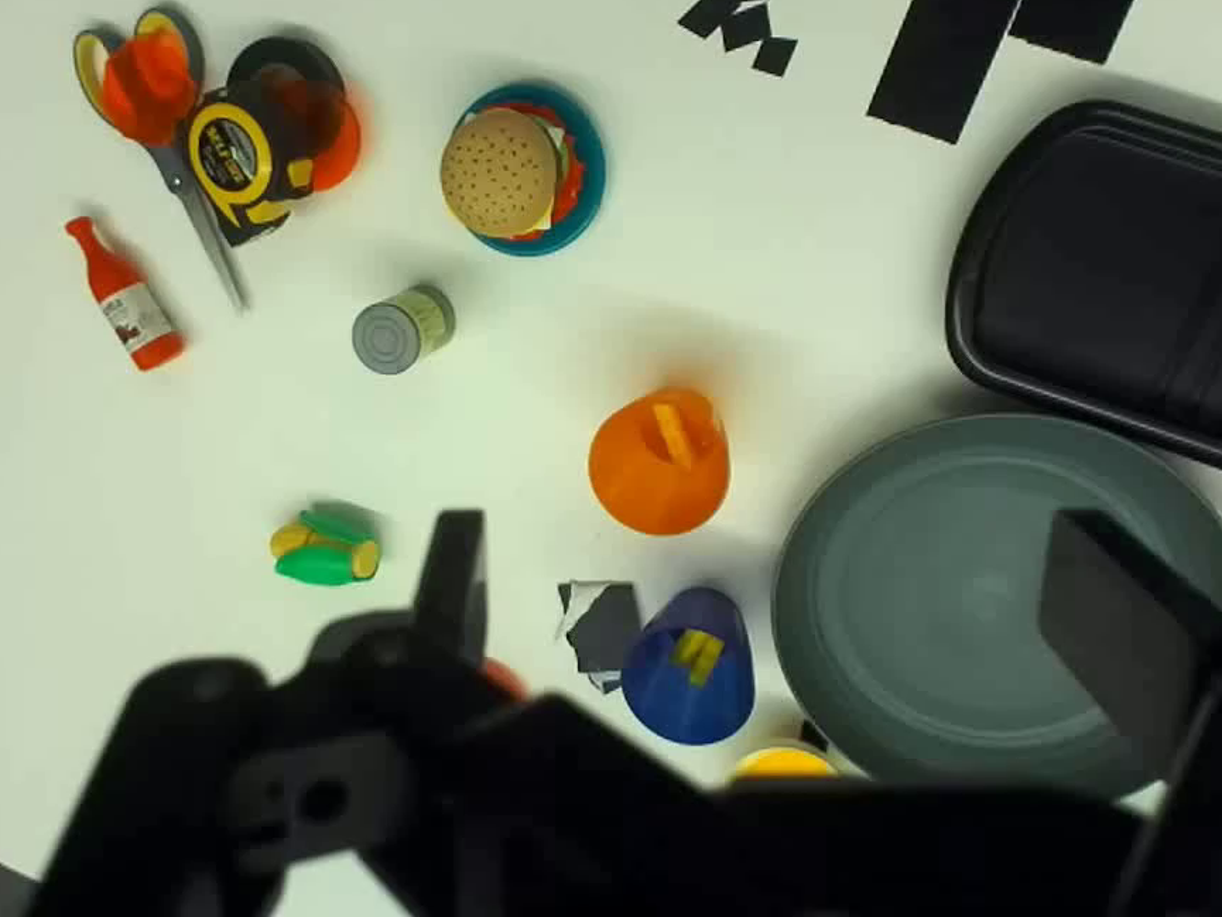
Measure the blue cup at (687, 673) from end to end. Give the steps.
True size ≈ 9.3 cm
Edge pixels: (687, 589), (687, 743)
Apparent size = 743 - 589 = 154 px
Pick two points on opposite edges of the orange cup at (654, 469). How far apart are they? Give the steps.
True size ≈ 8.3 cm
Edge pixels: (597, 498), (724, 435)
Apparent size = √((724 - 597)² + (498 - 435)²) = 142 px
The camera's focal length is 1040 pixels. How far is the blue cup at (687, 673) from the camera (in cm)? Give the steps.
Distance = focal length × true size / apparent size = 1040 × 9.3 / 154 = 62.8 cm
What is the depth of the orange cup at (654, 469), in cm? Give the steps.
Distance = focal length × true size / apparent size = 1040 × 8.3 / 142 = 60.8 cm
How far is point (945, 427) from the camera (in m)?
0.571
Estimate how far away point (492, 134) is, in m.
0.560
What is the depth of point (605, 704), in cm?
71.0
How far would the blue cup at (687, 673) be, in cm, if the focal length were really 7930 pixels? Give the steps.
Distance = focal length × true size / apparent size = 7930 × 9.3 / 154 = 478.9 cm
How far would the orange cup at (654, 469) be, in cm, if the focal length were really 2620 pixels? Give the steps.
Distance = focal length × true size / apparent size = 2620 × 8.3 / 142 = 153.1 cm
